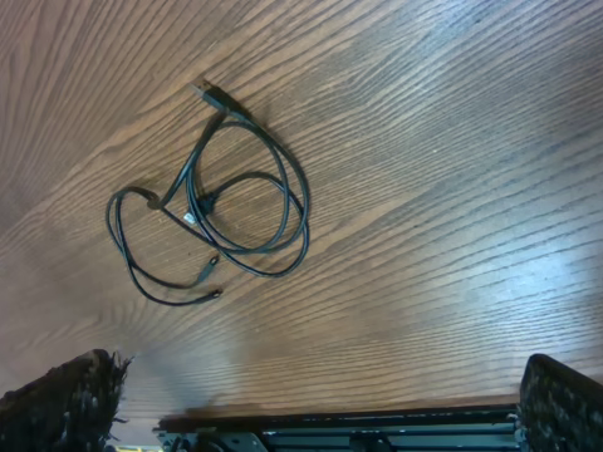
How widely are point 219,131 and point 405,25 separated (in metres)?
0.171

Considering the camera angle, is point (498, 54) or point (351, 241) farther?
point (351, 241)

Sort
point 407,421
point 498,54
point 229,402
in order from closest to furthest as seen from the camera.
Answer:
point 498,54 < point 407,421 < point 229,402

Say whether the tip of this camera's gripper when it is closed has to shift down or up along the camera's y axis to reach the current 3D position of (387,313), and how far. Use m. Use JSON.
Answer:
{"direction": "down", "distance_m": 0.041}

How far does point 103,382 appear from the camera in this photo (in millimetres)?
91

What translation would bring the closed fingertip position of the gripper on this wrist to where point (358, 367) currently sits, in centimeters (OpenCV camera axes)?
(5.1, 10.4, 30.2)

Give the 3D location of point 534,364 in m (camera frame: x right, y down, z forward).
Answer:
(0.053, 0.032, 0.089)

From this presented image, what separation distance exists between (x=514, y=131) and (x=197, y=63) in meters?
0.236

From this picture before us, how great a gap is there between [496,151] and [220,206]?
240mm

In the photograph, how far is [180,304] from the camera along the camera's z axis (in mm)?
486

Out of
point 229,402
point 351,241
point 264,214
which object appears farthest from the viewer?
point 229,402

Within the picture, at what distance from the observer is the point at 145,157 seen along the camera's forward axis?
399 mm

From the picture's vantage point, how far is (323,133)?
0.299 metres

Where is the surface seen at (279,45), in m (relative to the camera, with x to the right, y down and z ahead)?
(-0.015, -0.126, 0.284)

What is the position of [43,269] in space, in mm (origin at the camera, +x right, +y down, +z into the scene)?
(-373, 63, 610)

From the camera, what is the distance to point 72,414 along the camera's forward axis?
80mm

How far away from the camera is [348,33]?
25.8 centimetres

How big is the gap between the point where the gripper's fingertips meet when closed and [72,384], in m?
0.051

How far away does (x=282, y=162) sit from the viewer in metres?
0.327

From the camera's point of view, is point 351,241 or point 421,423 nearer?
point 351,241

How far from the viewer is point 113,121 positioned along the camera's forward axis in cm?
39.6

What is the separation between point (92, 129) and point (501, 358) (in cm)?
43.1

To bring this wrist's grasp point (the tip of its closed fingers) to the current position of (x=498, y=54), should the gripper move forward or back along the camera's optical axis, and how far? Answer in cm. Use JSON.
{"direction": "forward", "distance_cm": 12.9}

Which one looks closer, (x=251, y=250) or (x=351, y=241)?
(x=351, y=241)

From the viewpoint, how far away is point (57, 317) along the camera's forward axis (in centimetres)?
66.5

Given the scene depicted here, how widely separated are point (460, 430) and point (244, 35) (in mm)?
371

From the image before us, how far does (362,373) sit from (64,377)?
356 millimetres
